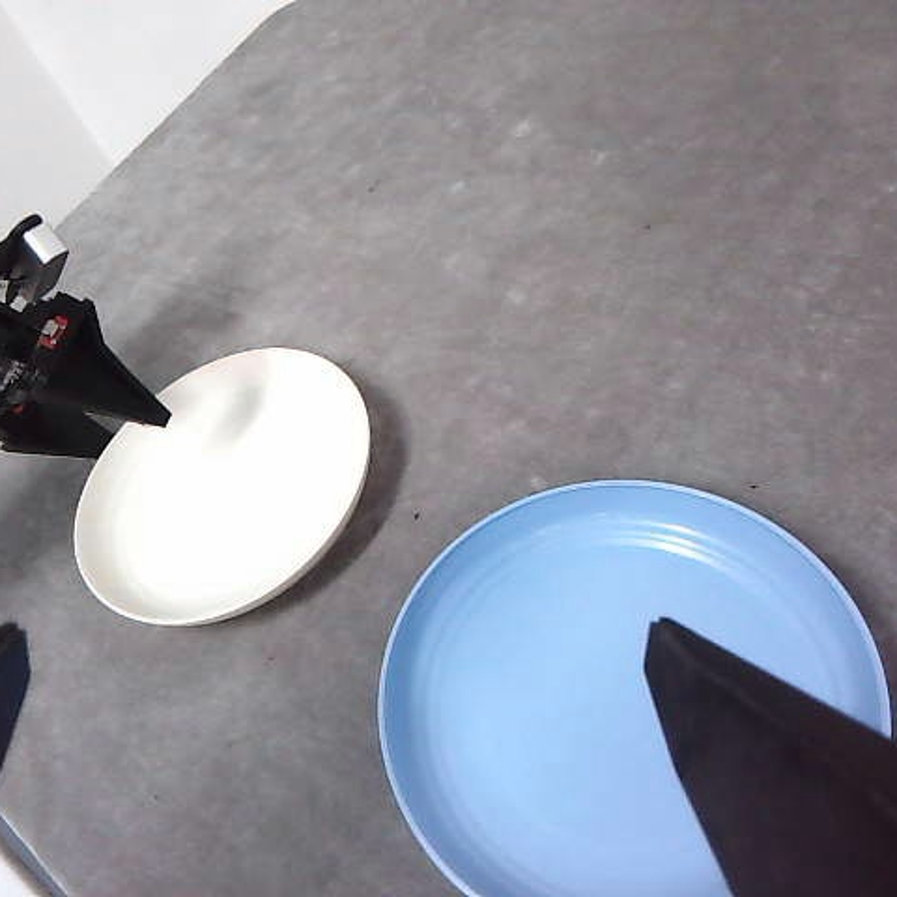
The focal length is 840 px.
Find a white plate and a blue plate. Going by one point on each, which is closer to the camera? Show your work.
White plate: at (206, 512), depth ~ 51.8 cm
Blue plate: at (527, 757), depth ~ 35.9 cm
Depths: 35.9 < 51.8
Closer: blue plate
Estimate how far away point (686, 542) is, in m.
0.385
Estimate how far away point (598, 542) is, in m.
0.403
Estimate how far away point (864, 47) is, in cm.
53.8
